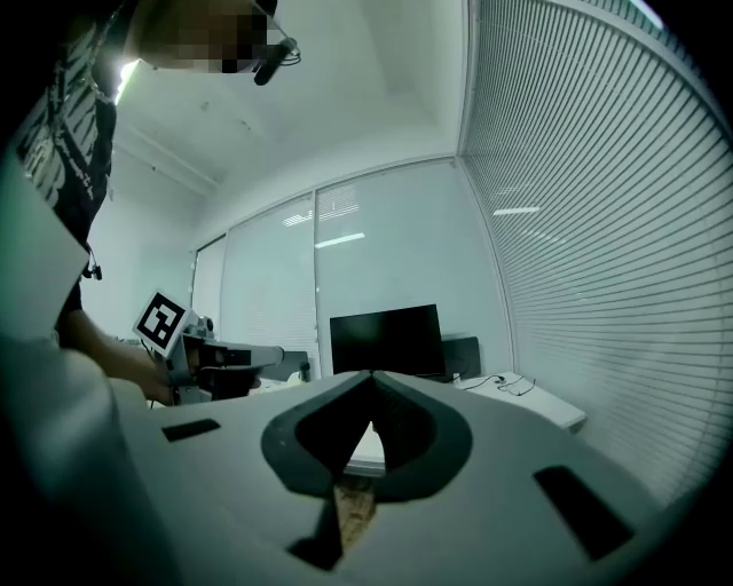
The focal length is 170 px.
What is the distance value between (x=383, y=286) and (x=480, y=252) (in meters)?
0.69

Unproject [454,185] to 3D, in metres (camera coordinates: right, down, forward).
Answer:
(0.642, -0.786, 1.129)

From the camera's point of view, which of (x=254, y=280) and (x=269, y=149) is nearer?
(x=254, y=280)

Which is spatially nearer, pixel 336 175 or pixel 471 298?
pixel 471 298

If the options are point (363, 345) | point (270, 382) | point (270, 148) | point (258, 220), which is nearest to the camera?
point (363, 345)

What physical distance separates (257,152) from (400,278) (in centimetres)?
286.3

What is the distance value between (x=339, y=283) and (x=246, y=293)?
39.43 inches

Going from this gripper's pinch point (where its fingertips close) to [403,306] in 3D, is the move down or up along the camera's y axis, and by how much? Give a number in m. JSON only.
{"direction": "down", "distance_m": 0.059}

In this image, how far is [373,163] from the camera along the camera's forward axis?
1338 mm

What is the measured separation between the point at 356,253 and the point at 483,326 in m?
0.98

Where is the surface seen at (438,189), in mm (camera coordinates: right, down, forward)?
(516, -755, 1156)

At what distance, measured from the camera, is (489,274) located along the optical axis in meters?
0.98

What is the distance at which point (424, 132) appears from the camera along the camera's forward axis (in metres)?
1.26

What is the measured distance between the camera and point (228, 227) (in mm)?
1744

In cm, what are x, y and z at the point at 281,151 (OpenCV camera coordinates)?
(-115.4, -178.2, 174.1)

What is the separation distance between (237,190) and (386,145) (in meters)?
2.08

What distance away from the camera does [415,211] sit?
46.12 inches

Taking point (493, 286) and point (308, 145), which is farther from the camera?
point (308, 145)

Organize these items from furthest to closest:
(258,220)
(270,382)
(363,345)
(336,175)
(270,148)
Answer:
(270,148) > (258,220) > (336,175) > (270,382) > (363,345)

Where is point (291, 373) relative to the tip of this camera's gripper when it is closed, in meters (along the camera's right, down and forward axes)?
(-0.580, 0.583, 1.039)

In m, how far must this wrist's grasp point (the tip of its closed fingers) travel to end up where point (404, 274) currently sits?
1.05

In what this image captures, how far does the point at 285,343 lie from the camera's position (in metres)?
1.25

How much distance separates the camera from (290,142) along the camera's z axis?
1727 mm

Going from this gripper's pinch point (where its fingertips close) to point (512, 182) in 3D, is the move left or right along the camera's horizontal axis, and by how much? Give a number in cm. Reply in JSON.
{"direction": "right", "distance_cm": 71.3}

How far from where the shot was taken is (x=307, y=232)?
137.0 cm

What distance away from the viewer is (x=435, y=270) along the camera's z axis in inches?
42.14

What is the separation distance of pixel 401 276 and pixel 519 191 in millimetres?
818
